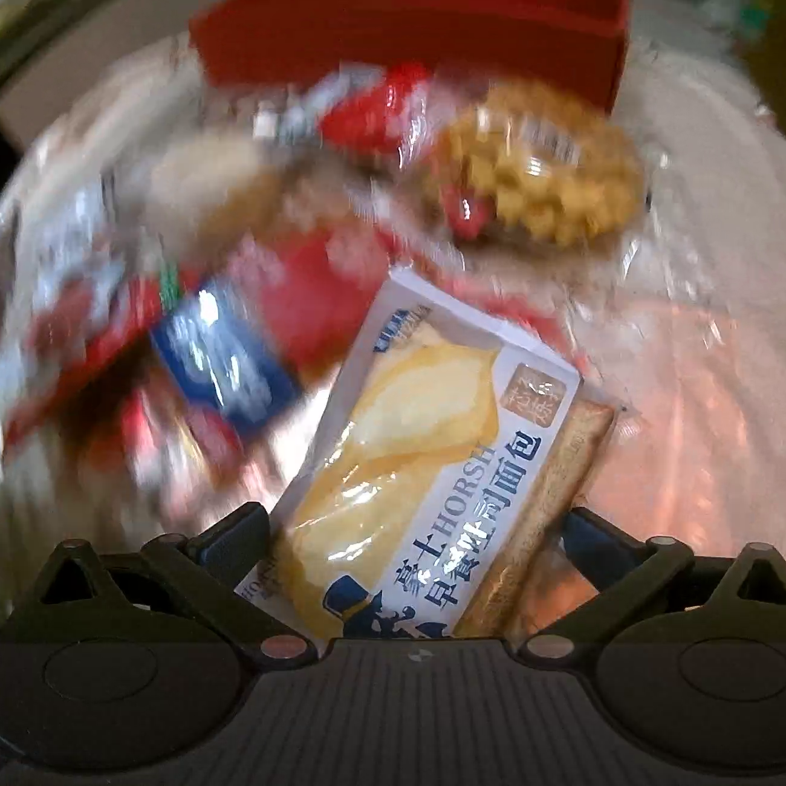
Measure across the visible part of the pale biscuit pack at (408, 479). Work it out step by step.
Physical size ≈ 7.9 cm
Edge pixels: (317, 433), (541, 546)
Apparent size = sqrt((541 - 317)^2 + (546 - 433)^2) = 251 px
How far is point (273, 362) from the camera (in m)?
0.157
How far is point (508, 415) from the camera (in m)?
0.134
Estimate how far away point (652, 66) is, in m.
0.235
